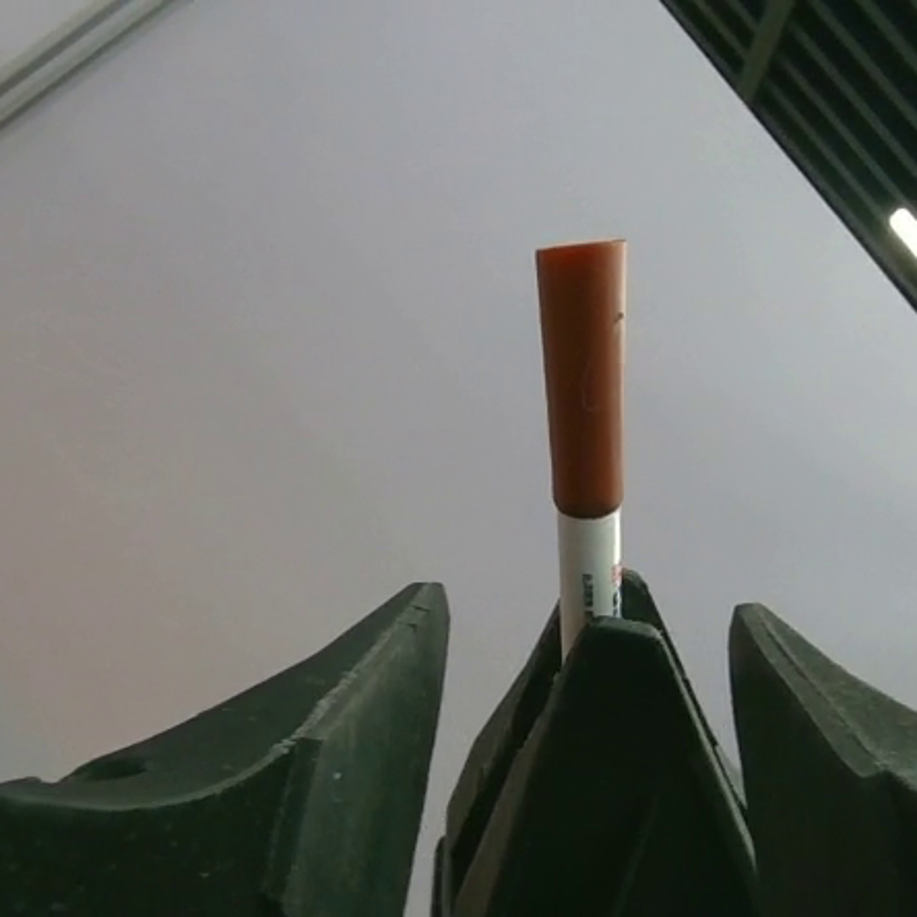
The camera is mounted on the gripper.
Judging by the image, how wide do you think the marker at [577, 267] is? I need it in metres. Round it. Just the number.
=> 0.01
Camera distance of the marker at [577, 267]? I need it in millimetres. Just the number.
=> 114
